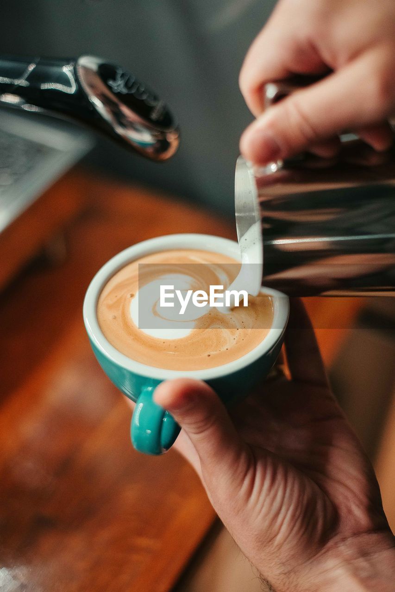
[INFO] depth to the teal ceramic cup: 35.0 centimeters
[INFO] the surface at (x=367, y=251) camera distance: 33.5 centimeters
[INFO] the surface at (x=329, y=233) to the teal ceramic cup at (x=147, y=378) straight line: 10.1 centimeters
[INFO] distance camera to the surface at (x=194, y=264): 42.3 centimeters
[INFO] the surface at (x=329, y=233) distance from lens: 33.4 centimeters
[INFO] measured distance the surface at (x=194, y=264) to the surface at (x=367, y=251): 11.5 centimeters
